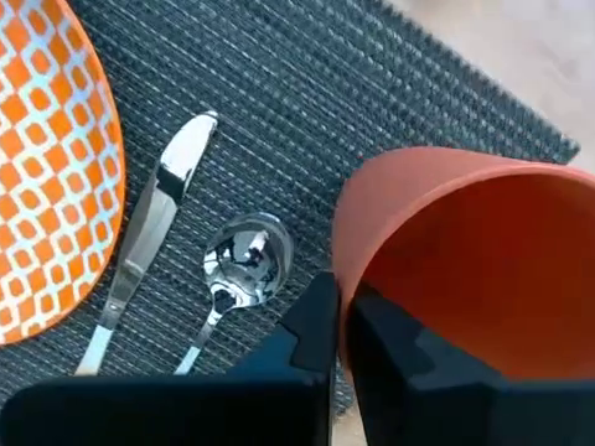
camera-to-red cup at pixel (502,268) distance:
15.0 centimeters
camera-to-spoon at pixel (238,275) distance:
21.3 centimeters
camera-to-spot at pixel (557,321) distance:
12.1 centimeters
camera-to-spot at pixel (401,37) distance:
17.6 centimeters
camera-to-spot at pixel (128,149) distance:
19.8 centimeters
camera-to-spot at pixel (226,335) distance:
22.4 centimeters
